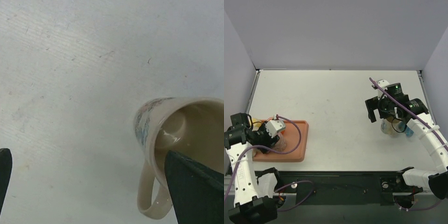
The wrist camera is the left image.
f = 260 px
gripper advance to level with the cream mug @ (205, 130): 10.6 cm
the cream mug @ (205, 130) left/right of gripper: Right
